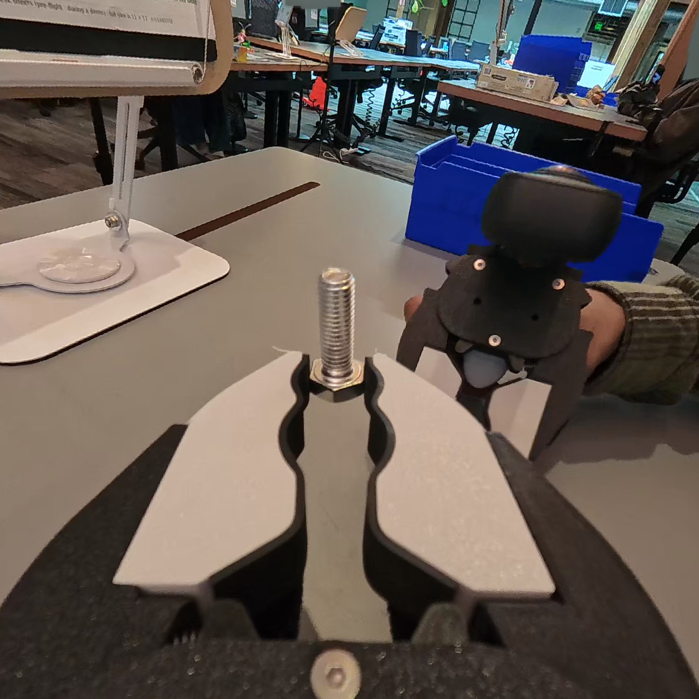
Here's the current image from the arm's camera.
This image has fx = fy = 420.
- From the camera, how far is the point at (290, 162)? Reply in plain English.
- Relative to the camera, the point at (290, 162) sits at a depth of 80.3 centimetres.
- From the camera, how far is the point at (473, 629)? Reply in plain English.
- Relative to the camera, the point at (473, 629) sits at a depth of 6.0 centimetres.
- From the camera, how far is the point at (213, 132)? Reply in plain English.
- Relative to the camera, the point at (213, 132) sits at a depth of 305.3 centimetres.
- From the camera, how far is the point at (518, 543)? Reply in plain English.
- Relative to the camera, the point at (518, 543) sits at a depth of 6.8 centimetres.
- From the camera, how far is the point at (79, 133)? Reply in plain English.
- Relative to the camera, the point at (79, 133) sits at a depth of 328.1 centimetres.
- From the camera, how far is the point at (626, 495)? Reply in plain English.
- Relative to the camera, the point at (626, 495) sits at a depth of 27.4 centimetres.
